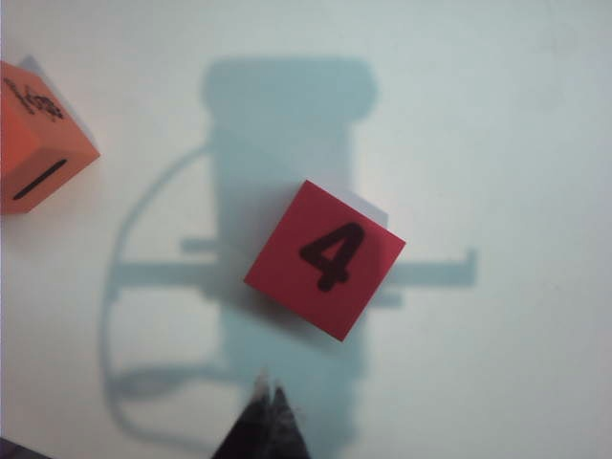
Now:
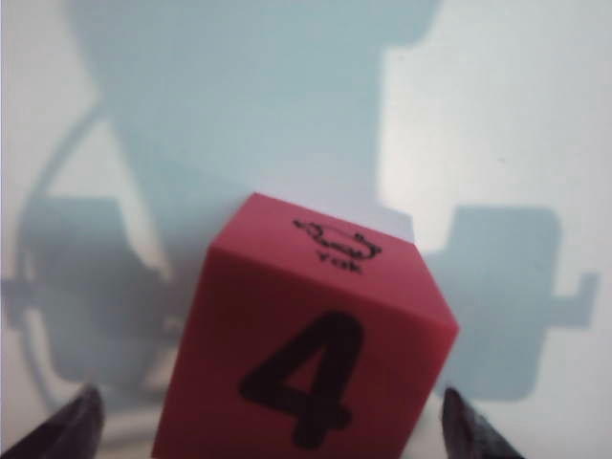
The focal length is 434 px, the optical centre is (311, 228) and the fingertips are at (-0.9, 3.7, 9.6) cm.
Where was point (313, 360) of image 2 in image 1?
[337, 244]
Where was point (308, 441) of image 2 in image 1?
[325, 287]
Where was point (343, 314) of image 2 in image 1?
[357, 225]
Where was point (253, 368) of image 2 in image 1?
[309, 243]
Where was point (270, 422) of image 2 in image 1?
[309, 273]
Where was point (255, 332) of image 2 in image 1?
[314, 225]
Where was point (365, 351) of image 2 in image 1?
[363, 245]
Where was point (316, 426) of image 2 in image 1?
[330, 279]
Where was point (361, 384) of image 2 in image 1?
[357, 261]
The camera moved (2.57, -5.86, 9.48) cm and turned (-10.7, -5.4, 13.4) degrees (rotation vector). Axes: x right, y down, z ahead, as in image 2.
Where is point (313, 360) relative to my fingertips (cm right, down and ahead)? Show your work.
Same point in image 1: (337, 244)
Lens distortion: small
Without the rotation = (337, 244) rotated by (10.7, 5.4, -13.4) degrees = (372, 151)
Disparity in y = 151 - 360 = -209 px
Pixels from centre = 151 - 228 = -77 px
Depth = (focal length * move down - pixels from centre * move ahead) / disparity = (434 * (-5.86) - (-77) * 9.48) / (-209) = (-2543.24 - (-729.96)) / (-209) = -1813.28 / (-209) = 8.7 cm
Right of the camera = (x - centre x) * depth / focal length = (313 - 311) * 8.7 / 434 = 0.0 cm
Down from the camera = (y - centre y) * depth / focal length = (360 - 228) * 8.7 / 434 = 2.6 cm
Offset = (right, down, depth) - fingertips = (0.0, 2.6, 8.7) - (-0.9, 3.7, 9.6) = (0.9, -1.1, -0.9) cm
Between the fingers? maybe
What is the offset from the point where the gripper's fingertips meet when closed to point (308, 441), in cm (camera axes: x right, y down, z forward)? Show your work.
Same point in image 1: (325, 287)
Lens distortion: small
Without the rotation = (325, 287) rotated by (10.7, 5.4, -13.4) degrees = (370, 197)
Disparity in y = 197 - 441 = -244 px
Pixels from centre = 197 - 228 = -31 px
Depth = (focal length * move down - pixels from centre * move ahead) / disparity = (434 * (-5.86) - (-31) * 9.48) / (-244) = (-2543.24 - (-293.88)) / (-244) = -2249.36 / (-244) = 9.2 cm
Right of the camera = (x - centre x) * depth / focal length = (308 - 311) * 9.2 / 434 = -0.1 cm
Down from the camera = (y - centre y) * depth / focal length = (441 - 228) * 9.2 / 434 = 4.5 cm
Offset = (right, down, depth) - fingertips = (-0.1, 4.5, 9.2) - (-0.9, 3.7, 9.6) = (0.8, 0.8, -0.4) cm
Between the fingers? yes
